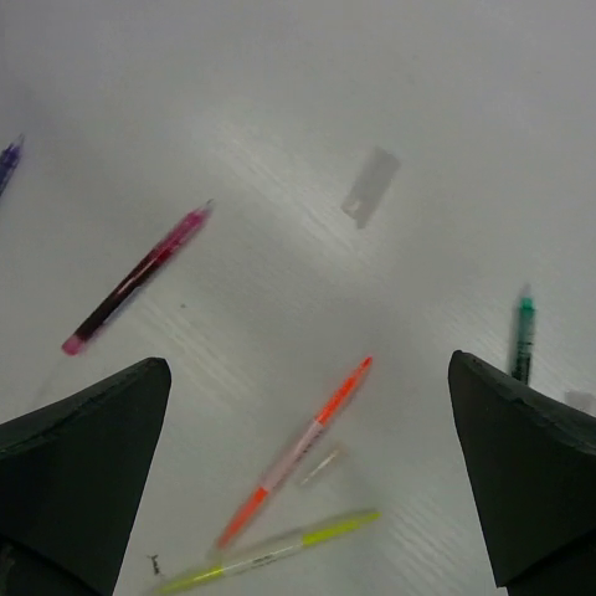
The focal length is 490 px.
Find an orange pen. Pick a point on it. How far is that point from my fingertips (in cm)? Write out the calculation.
Where the fingertips would meet: at (308, 365), depth: about 14.9 cm
Orange pen: at (286, 465), depth: about 27.4 cm
Ahead = object depth - fingertip depth = 27.4 - 14.9 = 12.5 cm
Right of the fingertips: about -1.7 cm
Down from the fingertips: about 7.2 cm
Distance = sqrt(ahead^2 + right^2 + down^2) = sqrt(12.5^2 + (-1.7)^2 + 7.2^2) = 14.5 cm
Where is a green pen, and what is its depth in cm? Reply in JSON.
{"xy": [525, 332], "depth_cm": 25.9}
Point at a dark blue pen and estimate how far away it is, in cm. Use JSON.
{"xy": [1, 173], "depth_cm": 29.8}
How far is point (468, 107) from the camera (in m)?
0.27
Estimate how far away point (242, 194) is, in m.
0.28
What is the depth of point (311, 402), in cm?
27.3
